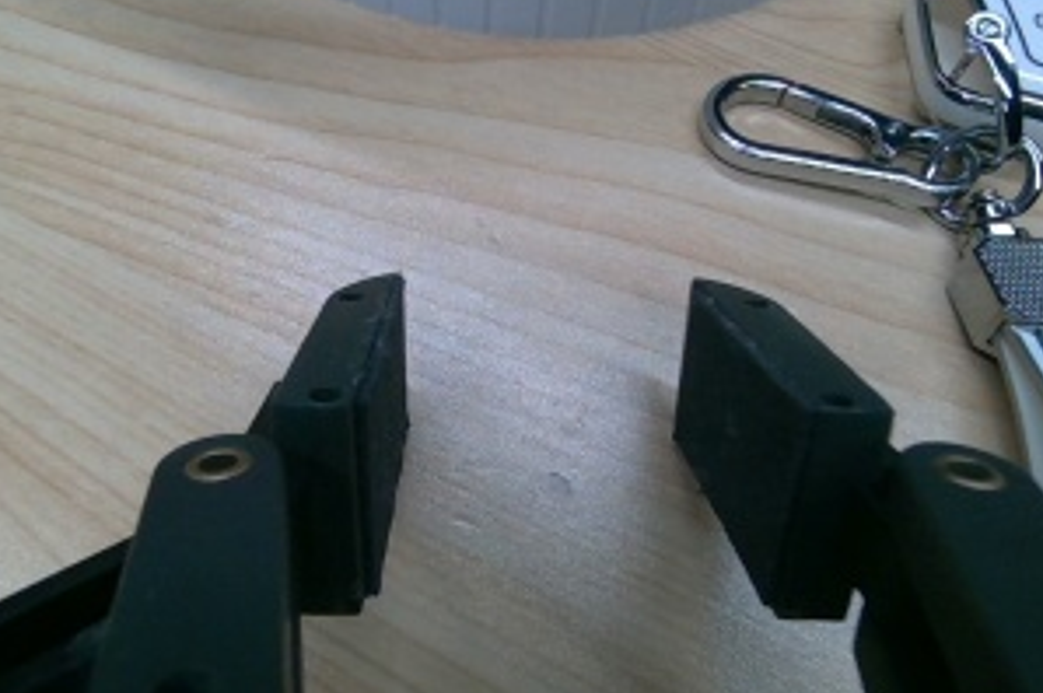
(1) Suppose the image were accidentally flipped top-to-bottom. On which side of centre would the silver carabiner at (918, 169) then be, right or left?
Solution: right
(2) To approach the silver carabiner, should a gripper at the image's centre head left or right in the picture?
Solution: right
